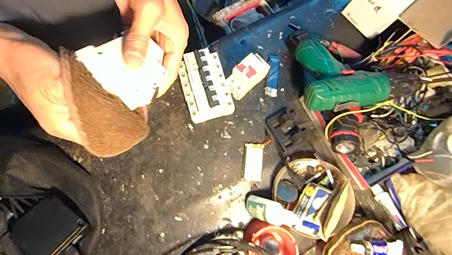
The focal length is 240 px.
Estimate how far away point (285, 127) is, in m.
0.44
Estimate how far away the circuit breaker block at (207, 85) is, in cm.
43.6
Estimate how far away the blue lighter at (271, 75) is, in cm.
47.5
